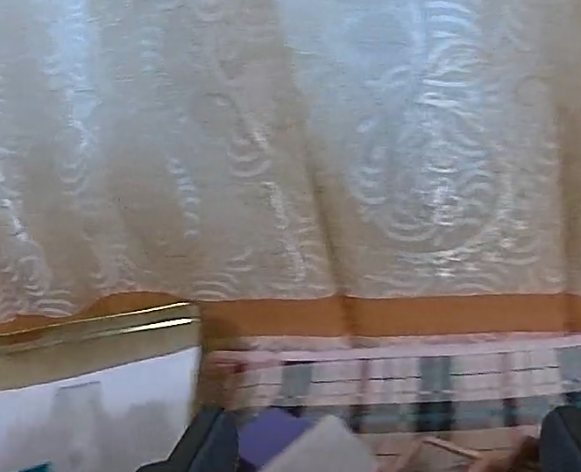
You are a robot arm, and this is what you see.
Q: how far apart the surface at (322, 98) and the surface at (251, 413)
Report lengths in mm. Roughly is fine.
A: 190
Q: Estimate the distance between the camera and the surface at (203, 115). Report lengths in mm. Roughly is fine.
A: 316
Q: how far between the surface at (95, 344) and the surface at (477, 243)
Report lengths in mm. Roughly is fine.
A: 264
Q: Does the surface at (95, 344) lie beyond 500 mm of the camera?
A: no
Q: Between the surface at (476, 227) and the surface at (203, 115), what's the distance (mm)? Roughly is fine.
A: 178
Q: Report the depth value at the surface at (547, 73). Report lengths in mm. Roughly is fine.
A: 269
